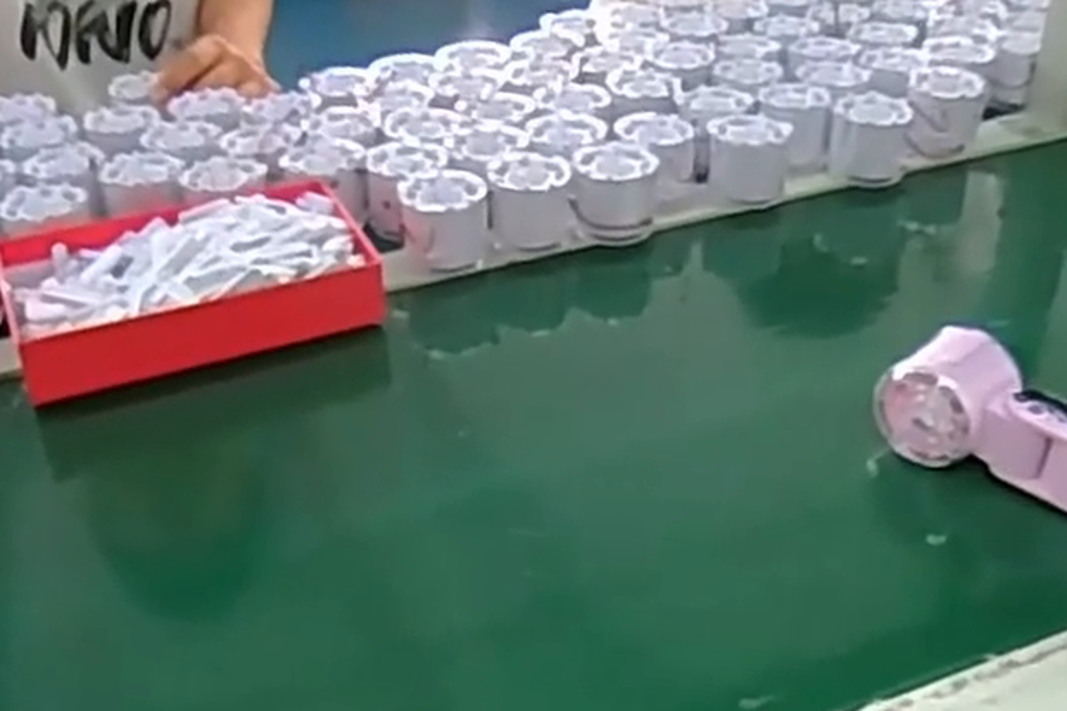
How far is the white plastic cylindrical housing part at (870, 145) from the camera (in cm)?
91.5
